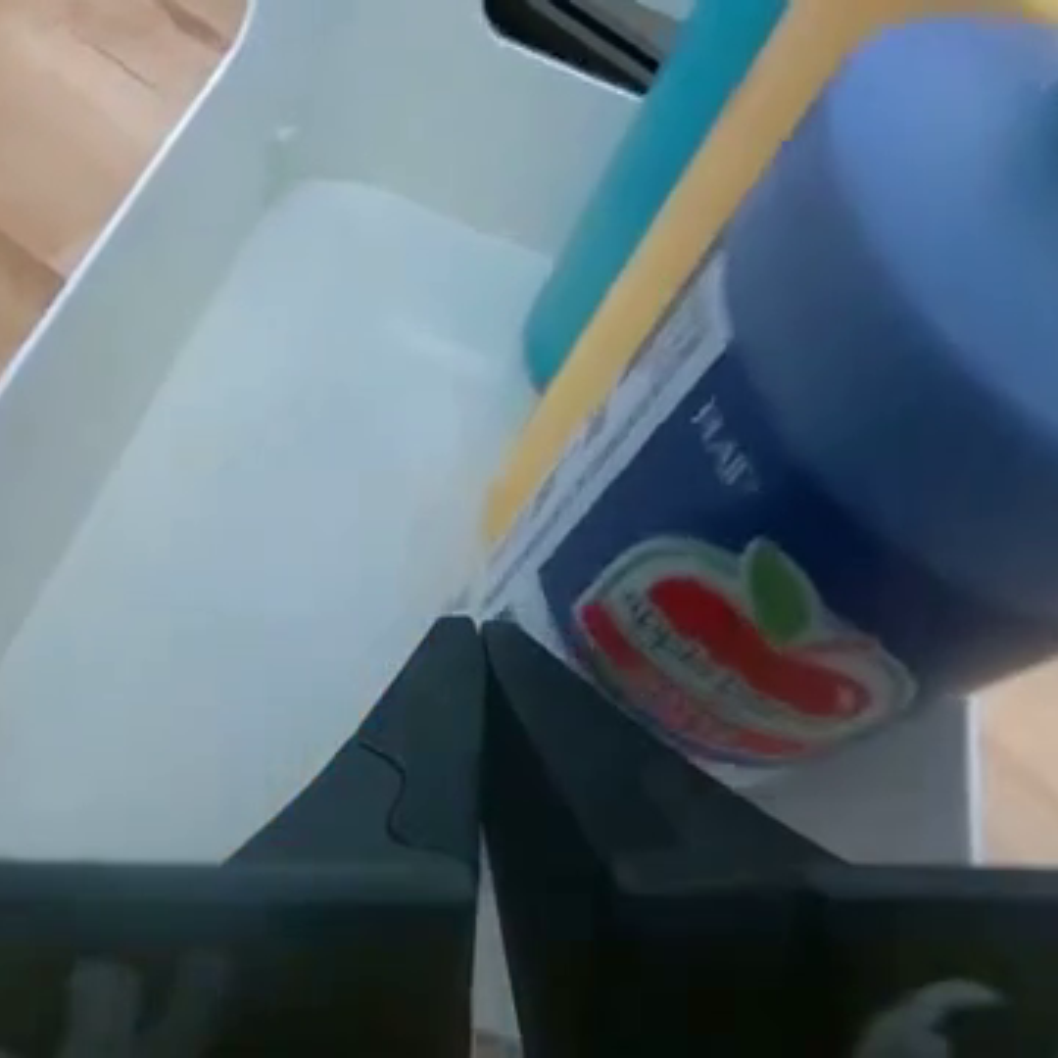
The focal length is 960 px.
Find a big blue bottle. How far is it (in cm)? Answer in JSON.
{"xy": [965, 430], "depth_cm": 6.1}
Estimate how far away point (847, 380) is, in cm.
6.5
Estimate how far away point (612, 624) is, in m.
0.096
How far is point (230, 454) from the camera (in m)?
0.200
